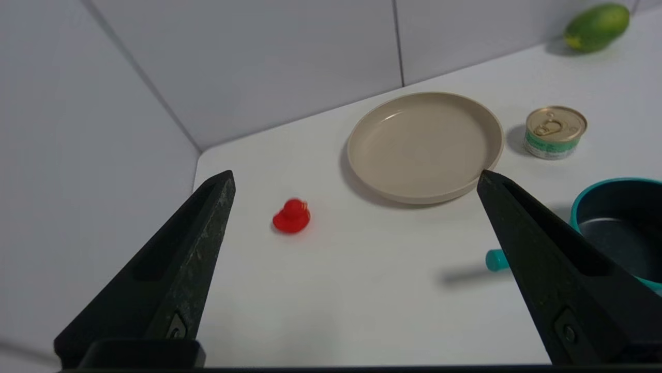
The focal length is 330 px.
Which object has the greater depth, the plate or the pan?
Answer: the plate
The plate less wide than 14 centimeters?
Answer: no
